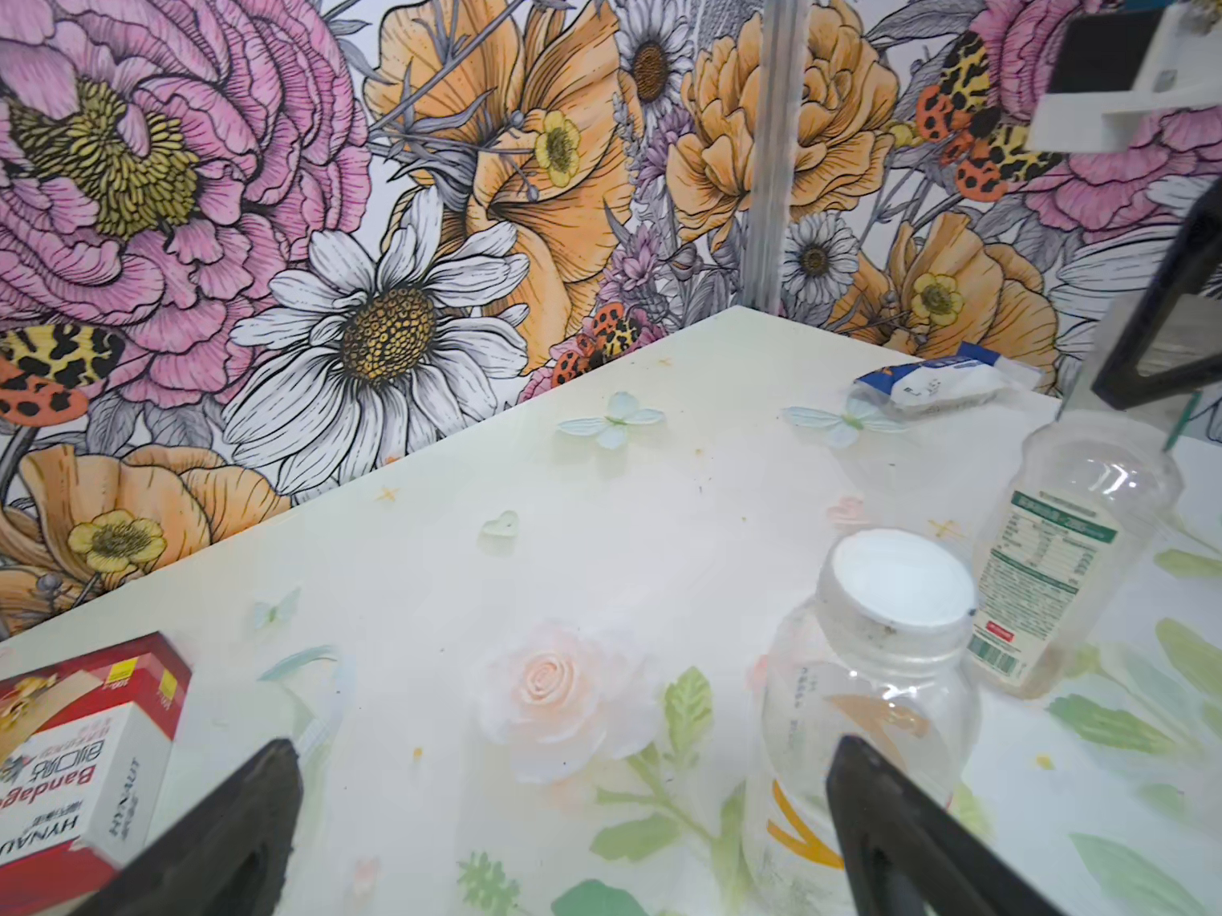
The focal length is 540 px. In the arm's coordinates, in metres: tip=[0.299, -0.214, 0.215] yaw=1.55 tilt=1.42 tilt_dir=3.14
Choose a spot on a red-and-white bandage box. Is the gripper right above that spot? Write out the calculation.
Red-and-white bandage box: pixel (28, 820)
Where the gripper would land: below the picture
Gap right in the picture ≈ -0.301 m
Gap up in the picture ≈ 0.078 m
Picture right, in the arm's axes = (cos(yaw), sin(yaw)) = (cos(1.55), sin(1.55)) = (0.021, 1.000)
Picture up, in the arm's axes = (-sin(yaw), cos(yaw)) = (-1.000, 0.021)
Move = gap right × picture right + gap up × picture up = -0.301 × (0.021, 1.000) + 0.078 × (-1.000, 0.021) = (-0.084, -0.299) m
Goal = tip + move = (0.299, -0.214) + (-0.084, -0.299) = (0.215, -0.513) m
Length of the move = √((-0.084)² + (-0.299)²) = 0.311 m
Lined up (within 0.02 m)? 0.311 ≥ 0.02, so no
